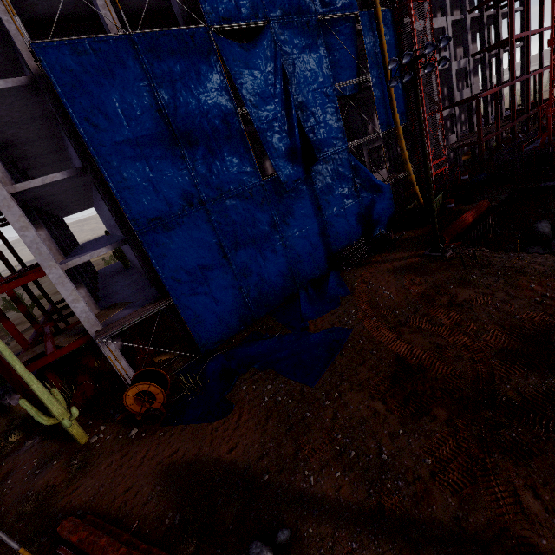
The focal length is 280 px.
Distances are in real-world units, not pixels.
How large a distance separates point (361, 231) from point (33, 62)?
21345 mm

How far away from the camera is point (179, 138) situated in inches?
565

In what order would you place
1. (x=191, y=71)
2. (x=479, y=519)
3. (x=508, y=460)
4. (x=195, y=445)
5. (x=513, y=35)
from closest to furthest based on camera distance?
1. (x=479, y=519)
2. (x=508, y=460)
3. (x=195, y=445)
4. (x=191, y=71)
5. (x=513, y=35)

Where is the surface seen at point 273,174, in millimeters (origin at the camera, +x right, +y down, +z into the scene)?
(-249, -6550, 17688)

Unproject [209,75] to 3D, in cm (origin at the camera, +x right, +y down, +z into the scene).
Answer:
(-361, -1069, 1471)

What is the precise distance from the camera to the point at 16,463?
547 inches

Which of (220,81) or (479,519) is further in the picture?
(220,81)

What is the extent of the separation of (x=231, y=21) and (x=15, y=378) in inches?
846

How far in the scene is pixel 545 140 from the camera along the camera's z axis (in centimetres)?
2525

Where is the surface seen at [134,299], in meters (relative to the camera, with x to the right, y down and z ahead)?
(-9.65, 1.50, 18.77)

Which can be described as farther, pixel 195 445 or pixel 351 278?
pixel 351 278

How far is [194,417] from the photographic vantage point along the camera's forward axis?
12414mm

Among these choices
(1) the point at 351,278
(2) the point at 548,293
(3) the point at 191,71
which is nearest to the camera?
(2) the point at 548,293

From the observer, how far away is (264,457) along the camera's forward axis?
9.63 meters

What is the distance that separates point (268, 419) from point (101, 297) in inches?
730

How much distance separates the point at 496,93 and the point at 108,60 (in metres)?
34.4

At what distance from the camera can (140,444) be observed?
12.1 m

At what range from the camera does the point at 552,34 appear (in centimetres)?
2133

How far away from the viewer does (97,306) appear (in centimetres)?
1836

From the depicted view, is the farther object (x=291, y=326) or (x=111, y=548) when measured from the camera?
(x=291, y=326)

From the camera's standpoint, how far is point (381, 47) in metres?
20.7

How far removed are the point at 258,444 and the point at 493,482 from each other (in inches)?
274

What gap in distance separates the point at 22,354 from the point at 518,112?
5610 cm
